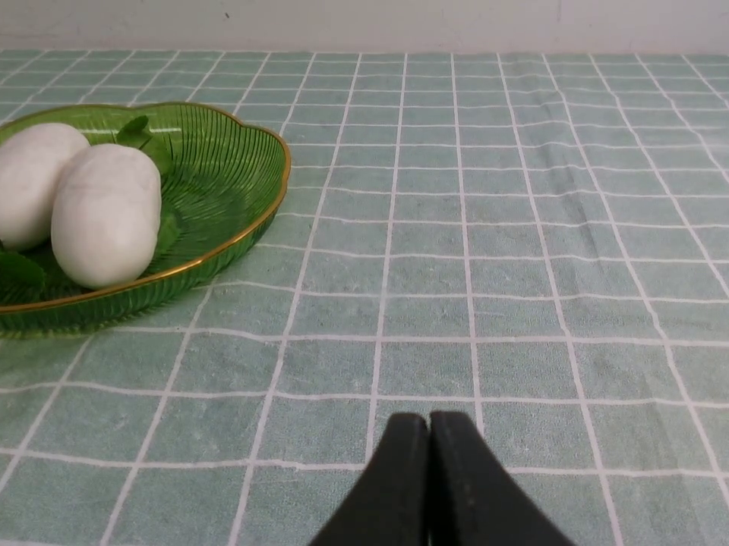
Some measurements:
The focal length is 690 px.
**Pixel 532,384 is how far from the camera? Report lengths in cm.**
Approximately 31.8 cm.

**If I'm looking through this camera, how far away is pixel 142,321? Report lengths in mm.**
364 mm from the camera.

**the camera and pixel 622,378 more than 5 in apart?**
yep

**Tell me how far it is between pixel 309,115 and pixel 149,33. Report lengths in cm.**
Estimated: 27.1 cm.

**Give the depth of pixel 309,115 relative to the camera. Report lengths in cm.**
59.9 cm or so.

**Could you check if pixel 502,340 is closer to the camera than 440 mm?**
yep

